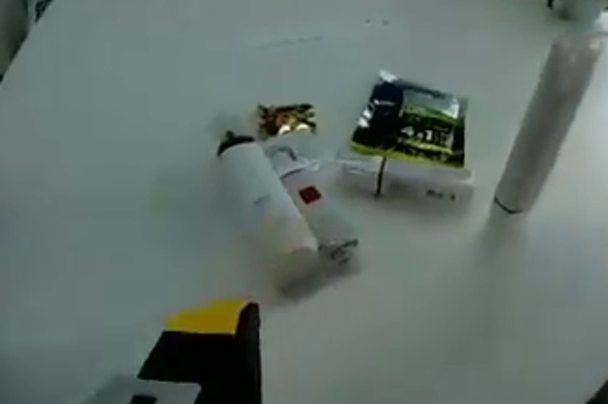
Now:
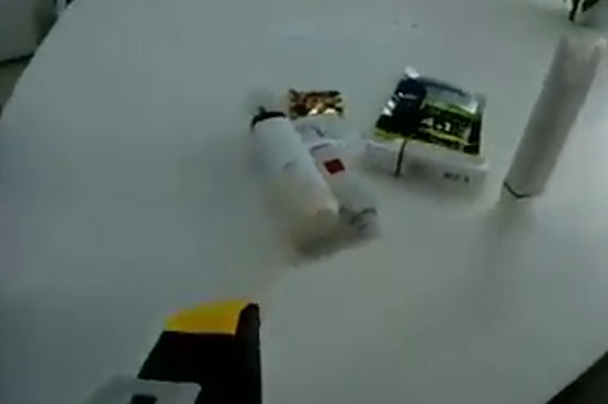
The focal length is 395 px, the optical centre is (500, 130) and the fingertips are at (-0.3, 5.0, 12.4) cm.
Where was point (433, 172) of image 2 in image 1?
[415, 190]
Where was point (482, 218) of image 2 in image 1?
[471, 239]
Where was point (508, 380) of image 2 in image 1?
out of view
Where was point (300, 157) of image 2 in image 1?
[272, 189]
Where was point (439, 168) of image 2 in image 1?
[422, 186]
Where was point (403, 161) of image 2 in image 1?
[383, 181]
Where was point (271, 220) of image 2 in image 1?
[247, 259]
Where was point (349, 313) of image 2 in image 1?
[338, 358]
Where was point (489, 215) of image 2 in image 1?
[479, 234]
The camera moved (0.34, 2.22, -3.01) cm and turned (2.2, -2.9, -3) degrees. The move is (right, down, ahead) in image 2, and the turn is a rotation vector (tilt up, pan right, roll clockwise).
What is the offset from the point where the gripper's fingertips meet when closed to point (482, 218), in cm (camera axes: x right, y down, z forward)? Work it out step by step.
In image 1: (471, 239)
Lens distortion: small
With the camera's turn undone = (471, 239) rotated by (-2.2, 2.9, 3) degrees = (485, 254)
Parallax in y = 254 − 218 = 36 px
Pixels from centre = 254 − 130 = 124 px
Depth = (focal length × move down − pixels from centre × move ahead) ÷ parallax = (395 × 2.22 − 124 × (-3.01)) ÷ 36 = (876.9 − (-373.24)) ÷ 36 = 1250.14 ÷ 36 = 34.7 cm
Right of the camera ≈ -1.6 cm
Down from the camera ≈ 7.9 cm
Offset = (right, down, depth) − fingertips = (-1.6, 7.9, 34.7) − (-0.3, 5.0, 12.4) = (-1.3, 2.9, 22.3) cm
Between the fingers? no
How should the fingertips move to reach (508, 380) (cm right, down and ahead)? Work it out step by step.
In image 1: out of view, so can't triangulate
Depth by eye ≈ 22.7 cm
Right of the camera ≈ 0.5 cm
Down from the camera ≈ 16.9 cm
Offset = (right, down, depth) − fingertips = (0.5, 16.9, 22.7) − (-0.3, 5.0, 12.4) = (0.8, 11.9, 10.3) cm
Between the fingers? no
